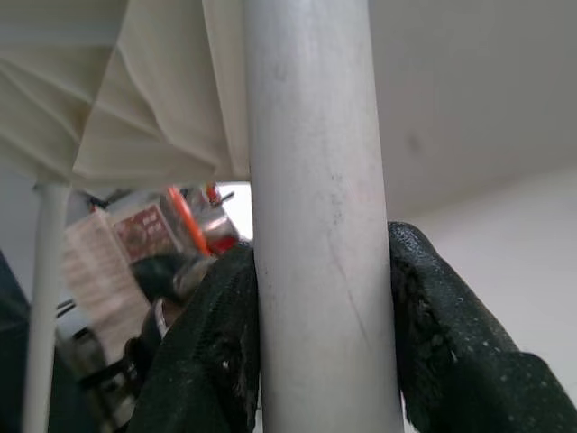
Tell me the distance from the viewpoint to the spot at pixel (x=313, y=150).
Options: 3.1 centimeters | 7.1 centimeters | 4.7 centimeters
7.1 centimeters
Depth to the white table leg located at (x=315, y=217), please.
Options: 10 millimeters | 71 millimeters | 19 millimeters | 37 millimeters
71 millimeters
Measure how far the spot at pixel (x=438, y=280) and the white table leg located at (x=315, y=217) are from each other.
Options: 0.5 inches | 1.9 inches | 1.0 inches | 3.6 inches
1.0 inches
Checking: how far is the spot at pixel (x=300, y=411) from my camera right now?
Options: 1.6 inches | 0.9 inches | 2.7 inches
2.7 inches
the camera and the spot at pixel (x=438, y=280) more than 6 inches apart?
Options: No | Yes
No
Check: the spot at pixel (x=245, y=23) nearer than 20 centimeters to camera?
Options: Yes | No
Yes
